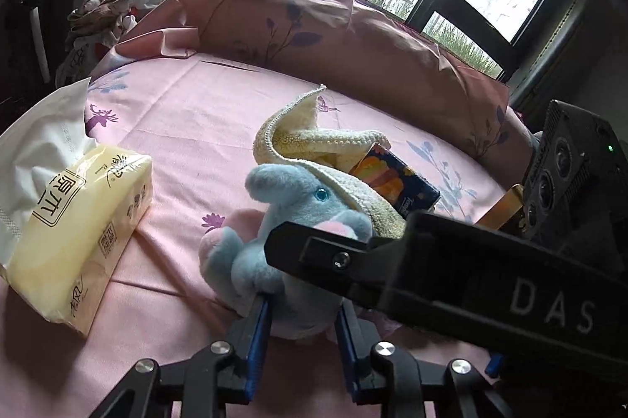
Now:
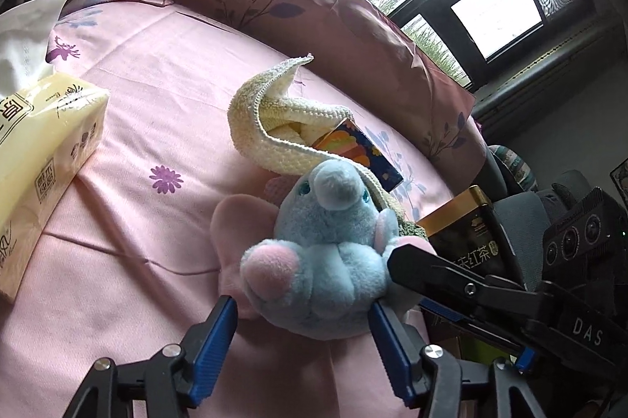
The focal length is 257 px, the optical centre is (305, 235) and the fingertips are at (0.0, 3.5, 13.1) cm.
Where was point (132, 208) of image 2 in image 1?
[188, 254]
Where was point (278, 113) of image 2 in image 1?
[302, 146]
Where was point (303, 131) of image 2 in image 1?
[338, 163]
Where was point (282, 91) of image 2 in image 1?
[307, 124]
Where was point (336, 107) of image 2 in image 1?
[365, 132]
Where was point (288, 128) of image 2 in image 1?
[322, 161]
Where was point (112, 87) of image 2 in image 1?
[155, 146]
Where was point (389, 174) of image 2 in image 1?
[423, 193]
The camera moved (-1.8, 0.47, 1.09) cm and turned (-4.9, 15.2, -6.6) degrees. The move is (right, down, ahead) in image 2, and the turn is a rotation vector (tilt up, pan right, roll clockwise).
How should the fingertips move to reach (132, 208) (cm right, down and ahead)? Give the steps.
Match in image 1: (188, 254)
Lens distortion: too large to triangulate
Depth by eye ≈ 12.6 cm
Right of the camera ≈ -10.2 cm
Down from the camera ≈ -1.6 cm
From the fingertips = (right, down, depth) - fingertips = (-10.2, -1.6, 12.6) - (0.0, 3.5, 13.1) = (-10.2, -5.1, -0.5) cm
Between the fingers? no
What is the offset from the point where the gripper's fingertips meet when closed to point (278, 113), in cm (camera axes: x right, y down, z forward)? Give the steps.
Match in image 1: (302, 146)
Lens distortion: too large to triangulate
Depth by eye ≈ 16.6 cm
Right of the camera ≈ -1.9 cm
Down from the camera ≈ -8.7 cm
From the fingertips = (right, down, depth) - fingertips = (-1.9, -8.7, 16.6) - (0.0, 3.5, 13.1) = (-1.9, -12.2, 3.5) cm
Between the fingers? no
